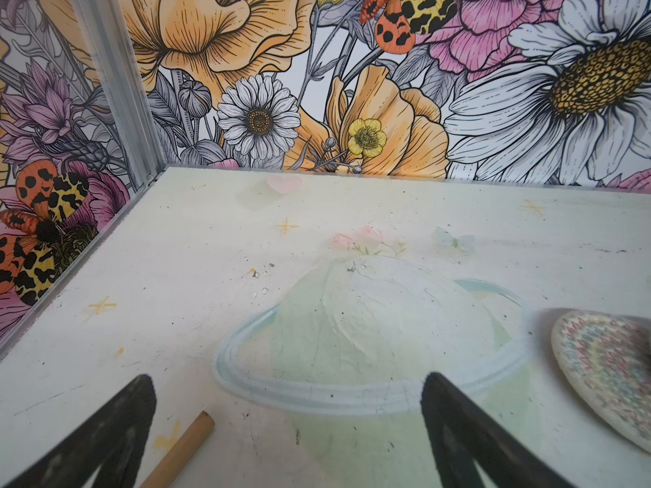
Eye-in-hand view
Using depth, how far is point column 530, row 80 from point column 348, row 218?
Somewhere around 29.7 centimeters.
How far is point column 433, row 29 located from point column 305, row 134?
20.1 centimeters
Guess how far point column 346, row 162 is from the lens.
45.9 centimeters.
Tell me how far into the scene point column 348, row 218 sits, measured from the camera.
Point column 348, row 218 sits about 34.7 centimeters away.
Camera distance of point column 44, row 29?
Close to 24.9 centimeters.
